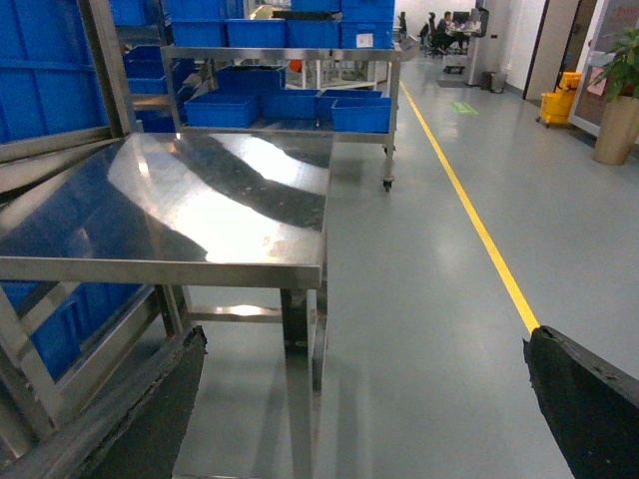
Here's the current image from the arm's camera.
farther from camera: the point at x=71, y=137 or the point at x=123, y=273?
The point at x=71, y=137
What is the distance between the camera and the point at x=621, y=383? Use millimetres.
78 mm
Q: distance between the point at x=71, y=137 and the point at x=304, y=162? Use millimetres.
534 mm
The point at x=285, y=285 or the point at x=304, y=162: which one is farther away from the camera?
The point at x=304, y=162
depth of the point at x=87, y=173
Use millimetres.
810 mm
Range to the point at x=148, y=310? Use millimetres.
1301 mm
How much distance lies between the point at x=87, y=173 and the point at x=148, y=310, point to point? Use millimetres.
614 mm
Could you tell me how far apart the point at x=621, y=383 and the point at x=123, y=273 really are? Use millimetres.
559 mm
